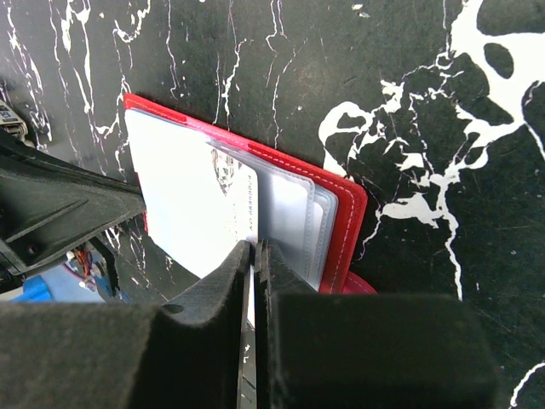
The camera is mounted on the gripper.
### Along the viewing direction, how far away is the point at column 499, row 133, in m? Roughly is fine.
about 0.09 m

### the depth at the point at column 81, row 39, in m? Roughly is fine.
about 0.21 m

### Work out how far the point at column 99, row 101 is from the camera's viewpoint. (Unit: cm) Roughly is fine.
about 23 cm

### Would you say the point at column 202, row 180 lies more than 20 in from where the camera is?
no

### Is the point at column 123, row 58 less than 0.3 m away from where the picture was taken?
yes

